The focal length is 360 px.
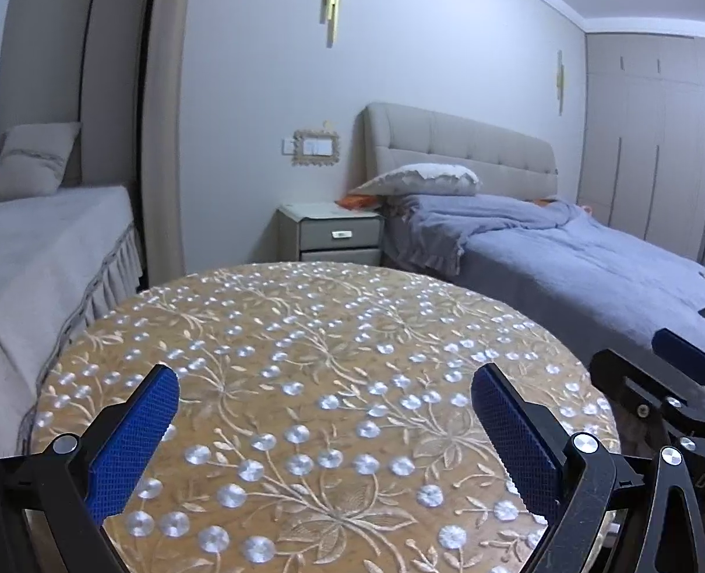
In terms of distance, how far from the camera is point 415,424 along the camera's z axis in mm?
361

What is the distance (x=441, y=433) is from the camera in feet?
1.15

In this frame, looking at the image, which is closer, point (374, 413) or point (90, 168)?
point (374, 413)

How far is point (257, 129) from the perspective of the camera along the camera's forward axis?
1751 millimetres

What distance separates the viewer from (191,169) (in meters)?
1.67

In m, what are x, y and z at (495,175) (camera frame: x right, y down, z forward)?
(1.054, -0.790, 2.380)

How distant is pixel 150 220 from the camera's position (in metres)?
1.14

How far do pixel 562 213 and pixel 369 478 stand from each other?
7.840 feet

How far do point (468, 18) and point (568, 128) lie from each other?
1579 mm

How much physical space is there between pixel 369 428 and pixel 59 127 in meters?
1.55

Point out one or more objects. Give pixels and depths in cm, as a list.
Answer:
- blue blanket [584,255]: 130.1 cm
- round table [321,325]: 54.4 cm
- nightstand [333,232]: 178.8 cm

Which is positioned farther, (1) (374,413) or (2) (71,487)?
(1) (374,413)

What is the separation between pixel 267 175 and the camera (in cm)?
188.0

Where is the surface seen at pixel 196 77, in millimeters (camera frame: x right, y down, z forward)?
(-784, -1072, 1480)

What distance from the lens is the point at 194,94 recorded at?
4.976 ft

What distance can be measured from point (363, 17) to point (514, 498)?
2.32 m

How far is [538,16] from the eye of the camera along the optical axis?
7.233 ft

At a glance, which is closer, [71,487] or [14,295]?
[71,487]
